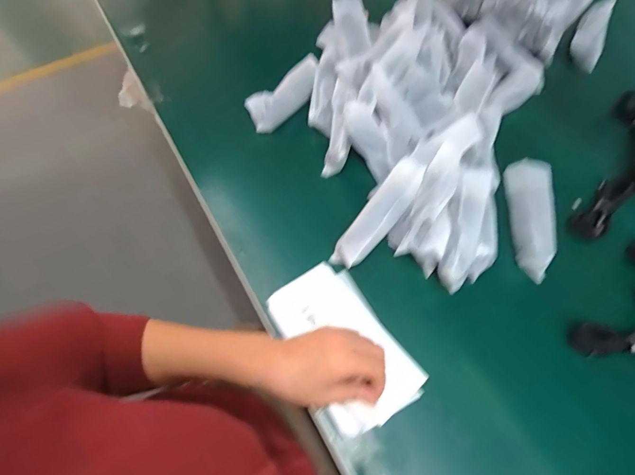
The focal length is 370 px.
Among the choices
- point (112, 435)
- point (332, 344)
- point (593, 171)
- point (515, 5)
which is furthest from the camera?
point (515, 5)

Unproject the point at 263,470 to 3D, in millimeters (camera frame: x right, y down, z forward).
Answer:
(-37, 159, 250)

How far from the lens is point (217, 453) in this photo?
24.4cm

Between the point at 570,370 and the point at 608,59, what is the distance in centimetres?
51.8

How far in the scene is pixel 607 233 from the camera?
467 mm

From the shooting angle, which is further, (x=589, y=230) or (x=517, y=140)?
(x=517, y=140)

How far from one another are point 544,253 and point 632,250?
4.70 inches

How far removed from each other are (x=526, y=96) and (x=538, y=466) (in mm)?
501

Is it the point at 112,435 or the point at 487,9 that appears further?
the point at 487,9

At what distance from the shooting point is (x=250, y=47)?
1.021 m

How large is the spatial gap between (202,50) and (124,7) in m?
0.216

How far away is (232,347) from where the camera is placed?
0.352 meters

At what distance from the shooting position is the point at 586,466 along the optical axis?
37.2cm

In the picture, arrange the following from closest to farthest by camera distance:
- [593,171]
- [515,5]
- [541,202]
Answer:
1. [541,202]
2. [593,171]
3. [515,5]

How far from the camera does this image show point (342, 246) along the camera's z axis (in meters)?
0.440

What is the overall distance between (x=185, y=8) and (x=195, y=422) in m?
0.984

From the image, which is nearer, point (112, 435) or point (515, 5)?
point (112, 435)

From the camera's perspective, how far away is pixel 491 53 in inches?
23.66

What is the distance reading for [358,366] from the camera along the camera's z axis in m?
0.341

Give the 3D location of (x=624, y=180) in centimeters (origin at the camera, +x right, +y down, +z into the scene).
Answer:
(40.8, -7.5, 48.8)

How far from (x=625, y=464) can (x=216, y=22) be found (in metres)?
1.148

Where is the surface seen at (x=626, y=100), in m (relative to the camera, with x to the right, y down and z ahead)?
(0.478, -0.212, 0.568)

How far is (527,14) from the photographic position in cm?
59.0
